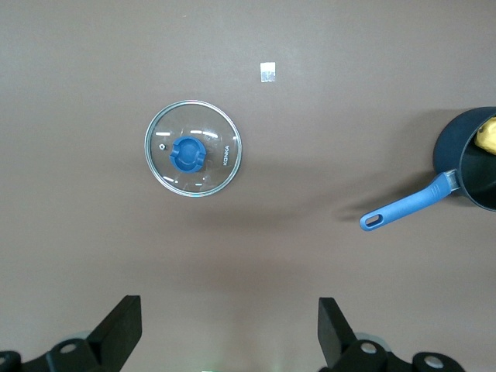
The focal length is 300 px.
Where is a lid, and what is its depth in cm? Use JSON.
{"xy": [191, 139], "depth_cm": 48.3}
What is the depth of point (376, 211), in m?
0.471
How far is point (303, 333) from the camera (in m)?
0.638
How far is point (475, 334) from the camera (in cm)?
63.7
